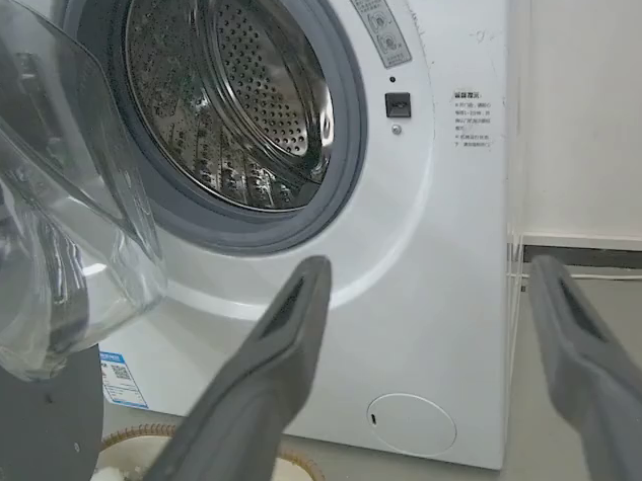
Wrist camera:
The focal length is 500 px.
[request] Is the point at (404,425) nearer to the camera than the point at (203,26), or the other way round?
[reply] point at (404,425)
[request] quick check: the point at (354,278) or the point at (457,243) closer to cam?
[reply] point at (457,243)
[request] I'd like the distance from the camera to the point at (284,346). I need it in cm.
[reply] 9.0
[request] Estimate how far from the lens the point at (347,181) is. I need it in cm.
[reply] 48.6
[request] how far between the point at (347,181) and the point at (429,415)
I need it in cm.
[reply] 30.0
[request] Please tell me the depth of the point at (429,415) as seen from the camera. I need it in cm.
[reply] 58.0
